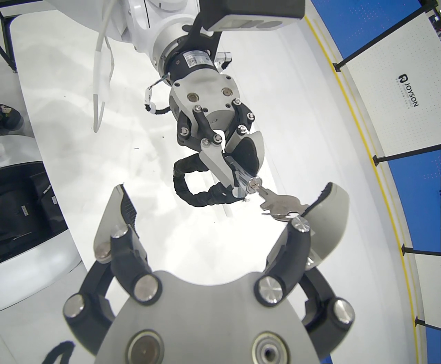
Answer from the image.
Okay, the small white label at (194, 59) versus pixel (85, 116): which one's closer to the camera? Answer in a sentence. Of the small white label at (194, 59) and pixel (85, 116), the one in front from the camera's view is the small white label at (194, 59).
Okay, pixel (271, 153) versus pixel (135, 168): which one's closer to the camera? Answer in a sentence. Of pixel (271, 153) and pixel (135, 168), the one in front from the camera's view is pixel (135, 168).
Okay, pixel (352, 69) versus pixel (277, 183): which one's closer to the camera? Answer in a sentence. Of pixel (352, 69) and pixel (277, 183), the one in front from the camera's view is pixel (277, 183).
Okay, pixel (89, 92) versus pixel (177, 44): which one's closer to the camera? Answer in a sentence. Of pixel (89, 92) and pixel (177, 44), the one in front from the camera's view is pixel (177, 44).
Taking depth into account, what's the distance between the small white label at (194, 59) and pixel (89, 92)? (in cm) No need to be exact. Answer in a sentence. In the real scene, the small white label at (194, 59) and pixel (89, 92) are separated by 42 centimeters, point to point.
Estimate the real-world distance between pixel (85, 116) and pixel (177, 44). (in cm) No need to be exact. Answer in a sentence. The distance of pixel (85, 116) from pixel (177, 44) is about 39 centimeters.
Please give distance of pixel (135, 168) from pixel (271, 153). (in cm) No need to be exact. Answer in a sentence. Taking depth into account, pixel (135, 168) and pixel (271, 153) are 123 centimeters apart.
